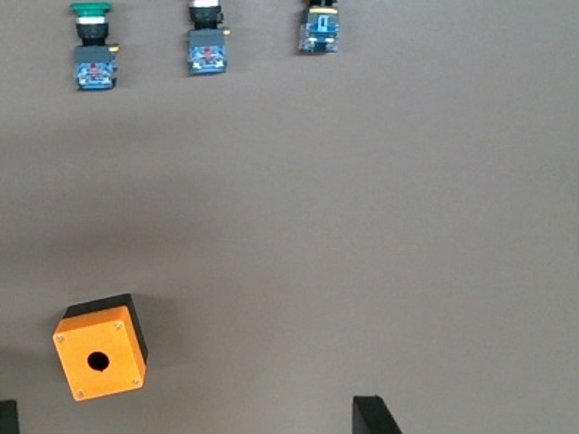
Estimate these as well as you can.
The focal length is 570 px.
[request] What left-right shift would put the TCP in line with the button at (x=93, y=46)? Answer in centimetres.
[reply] Left by 10.4 cm
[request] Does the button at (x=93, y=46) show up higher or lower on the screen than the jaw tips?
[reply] Higher
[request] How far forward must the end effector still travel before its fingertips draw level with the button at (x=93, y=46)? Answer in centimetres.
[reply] 37.3 cm
